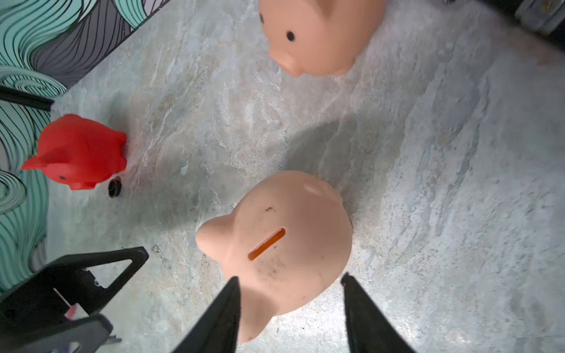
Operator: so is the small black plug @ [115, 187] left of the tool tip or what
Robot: Yes
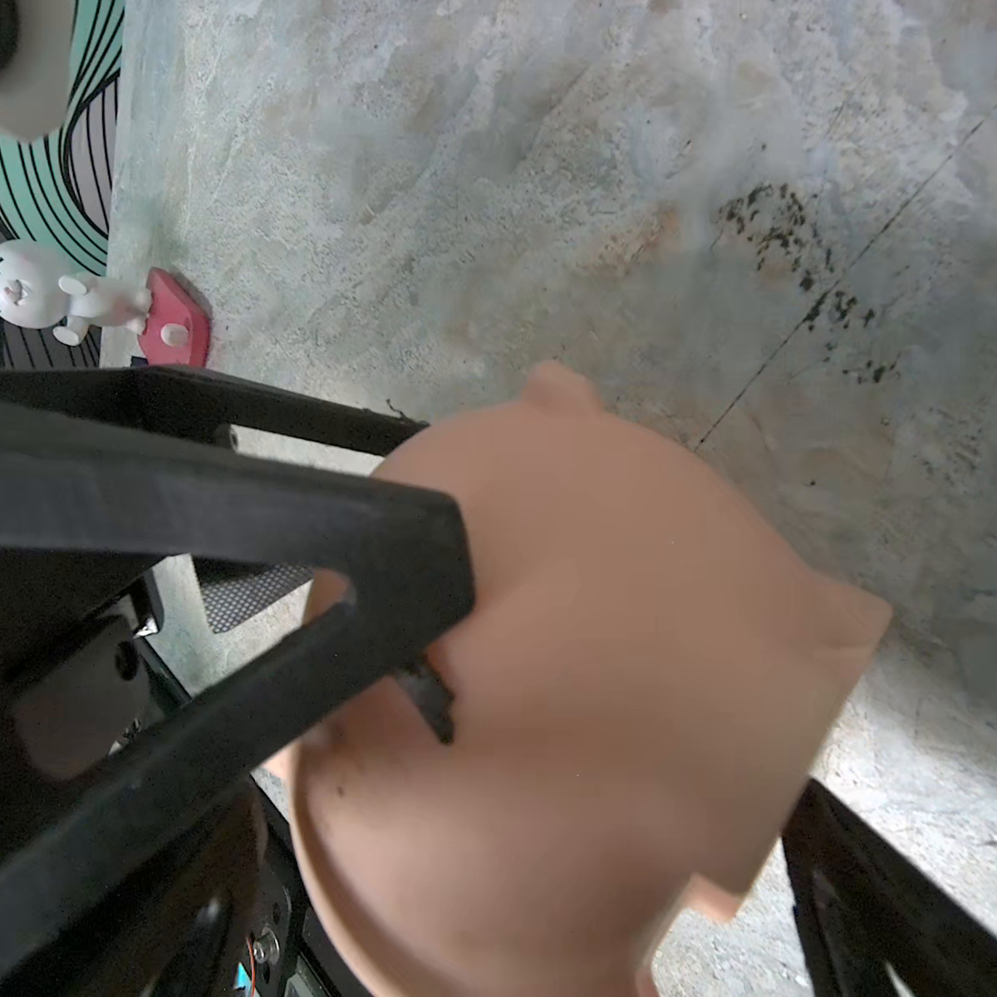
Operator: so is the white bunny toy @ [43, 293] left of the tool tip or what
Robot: Yes
